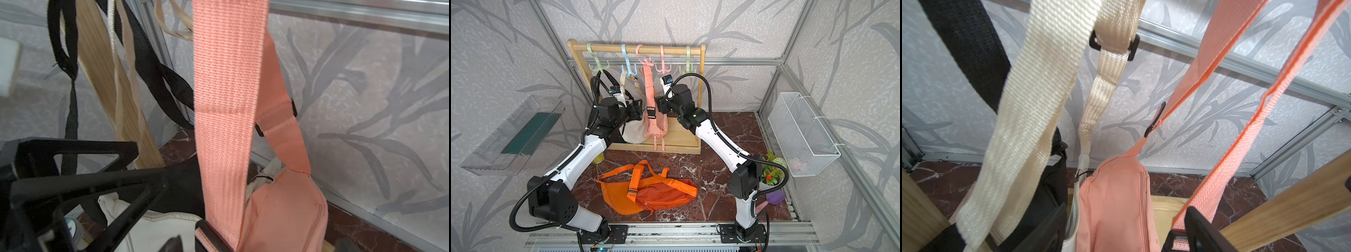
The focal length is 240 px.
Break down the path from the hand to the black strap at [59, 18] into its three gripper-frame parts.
Left: 0.211 m, up: 0.056 m, forward: 0.205 m
